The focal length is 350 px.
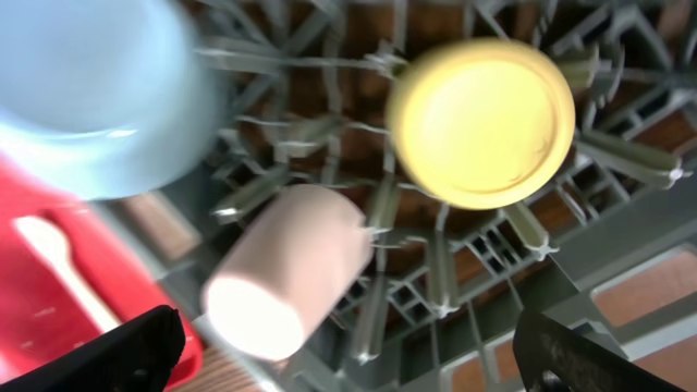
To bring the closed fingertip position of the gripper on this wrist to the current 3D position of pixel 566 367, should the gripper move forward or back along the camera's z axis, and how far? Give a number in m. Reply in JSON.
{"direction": "back", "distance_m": 0.022}

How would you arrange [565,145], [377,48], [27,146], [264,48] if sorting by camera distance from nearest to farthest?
[565,145] → [27,146] → [264,48] → [377,48]

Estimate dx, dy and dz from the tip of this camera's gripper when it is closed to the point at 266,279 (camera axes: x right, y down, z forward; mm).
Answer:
(-36, 4, 70)

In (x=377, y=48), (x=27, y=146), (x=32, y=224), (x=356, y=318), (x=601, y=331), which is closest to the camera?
(x=27, y=146)

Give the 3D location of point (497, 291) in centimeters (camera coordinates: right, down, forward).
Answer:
(10.4, 6.6, 24.0)

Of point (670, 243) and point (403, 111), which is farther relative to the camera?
point (670, 243)

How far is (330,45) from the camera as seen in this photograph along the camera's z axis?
0.725ft

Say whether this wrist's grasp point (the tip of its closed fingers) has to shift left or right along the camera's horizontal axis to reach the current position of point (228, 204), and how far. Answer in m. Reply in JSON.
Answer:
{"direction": "left", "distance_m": 0.058}

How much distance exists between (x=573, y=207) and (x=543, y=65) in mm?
140

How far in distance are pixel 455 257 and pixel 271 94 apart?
6.76 inches

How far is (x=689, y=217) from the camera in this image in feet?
0.57

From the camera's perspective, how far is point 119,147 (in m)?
0.15

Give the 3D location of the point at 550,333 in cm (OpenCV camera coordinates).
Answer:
(4.6, 3.1, 7.8)

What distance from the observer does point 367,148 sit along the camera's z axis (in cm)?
24.4

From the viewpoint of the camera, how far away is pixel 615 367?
6.3 cm

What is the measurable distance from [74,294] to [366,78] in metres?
0.36

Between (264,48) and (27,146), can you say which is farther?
(264,48)

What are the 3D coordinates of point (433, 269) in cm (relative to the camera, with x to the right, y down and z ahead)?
(5.0, 4.2, 20.0)

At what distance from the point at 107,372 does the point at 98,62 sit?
13.5 cm

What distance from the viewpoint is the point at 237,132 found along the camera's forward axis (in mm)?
248

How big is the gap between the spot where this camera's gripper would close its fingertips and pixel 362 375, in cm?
18.2

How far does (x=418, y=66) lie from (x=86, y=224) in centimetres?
33.1

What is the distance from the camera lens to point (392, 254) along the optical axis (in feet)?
0.85

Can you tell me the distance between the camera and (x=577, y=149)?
20.6 centimetres

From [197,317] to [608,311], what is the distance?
20.8 cm

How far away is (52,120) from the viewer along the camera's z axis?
5.47 inches

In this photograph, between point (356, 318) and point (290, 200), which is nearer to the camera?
point (290, 200)
